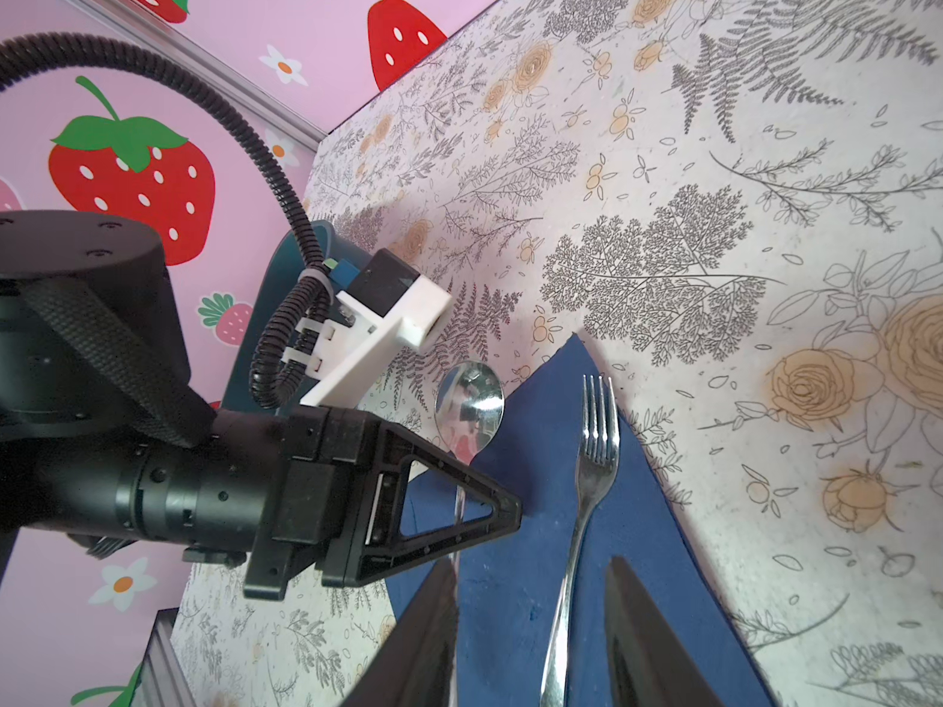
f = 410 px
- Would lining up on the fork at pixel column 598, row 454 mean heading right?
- yes
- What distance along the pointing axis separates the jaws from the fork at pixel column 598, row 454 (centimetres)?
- 9.6 cm
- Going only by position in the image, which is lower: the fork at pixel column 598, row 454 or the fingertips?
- the fingertips
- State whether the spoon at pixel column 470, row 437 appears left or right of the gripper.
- left
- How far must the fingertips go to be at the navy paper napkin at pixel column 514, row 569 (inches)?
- 5.3 in
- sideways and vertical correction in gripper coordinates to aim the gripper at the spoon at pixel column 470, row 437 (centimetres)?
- left 2.9 cm, down 4.6 cm
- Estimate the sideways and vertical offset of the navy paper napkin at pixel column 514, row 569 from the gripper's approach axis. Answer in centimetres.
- left 0.6 cm, down 10.6 cm
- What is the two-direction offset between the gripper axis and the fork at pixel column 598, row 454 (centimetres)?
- right 3.6 cm, down 4.6 cm
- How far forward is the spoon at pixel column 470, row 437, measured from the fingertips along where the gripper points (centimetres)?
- 11.0 cm
